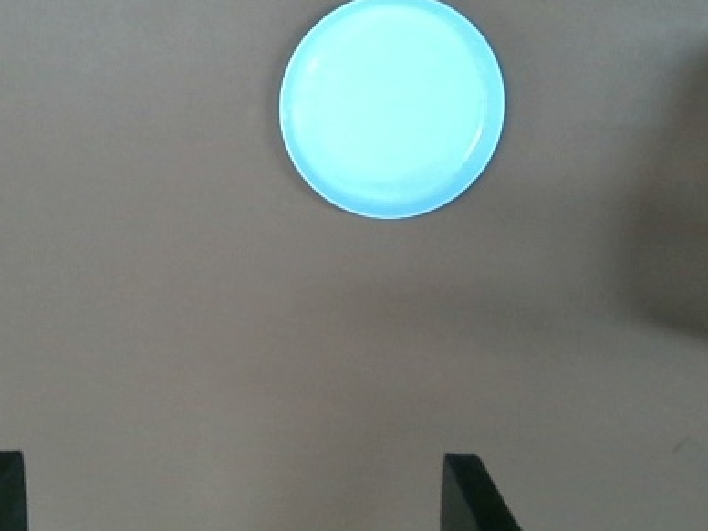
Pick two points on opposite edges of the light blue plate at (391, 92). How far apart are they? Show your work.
True size ≈ 18.6 cm
Edge pixels: (280, 105), (504, 105)
Apparent size = 504 − 280 = 224 px
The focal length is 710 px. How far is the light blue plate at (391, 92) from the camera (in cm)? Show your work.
Distance from the camera = focal length × true size / apparent size = 710 × 18.6 / 224 = 59.0 cm
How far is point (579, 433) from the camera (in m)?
0.65
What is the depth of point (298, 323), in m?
0.65
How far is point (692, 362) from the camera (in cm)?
63.2
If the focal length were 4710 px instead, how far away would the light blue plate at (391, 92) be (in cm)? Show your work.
Distance from the camera = focal length × true size / apparent size = 4710 × 18.6 / 224 = 391.1 cm
